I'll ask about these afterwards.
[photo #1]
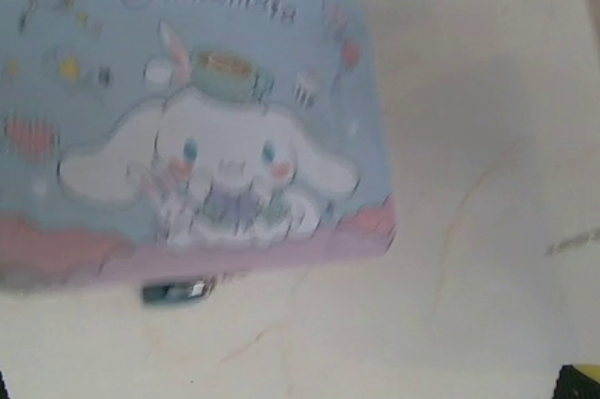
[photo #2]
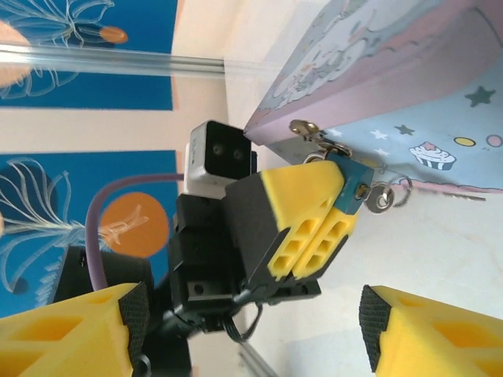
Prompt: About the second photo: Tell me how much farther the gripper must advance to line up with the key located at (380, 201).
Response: 9.0 cm

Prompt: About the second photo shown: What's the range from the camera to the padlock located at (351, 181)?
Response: 14.7 cm

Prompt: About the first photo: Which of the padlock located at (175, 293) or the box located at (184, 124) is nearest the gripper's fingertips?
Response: The box

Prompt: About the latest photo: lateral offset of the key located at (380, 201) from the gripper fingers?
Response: Right: 7.4 cm

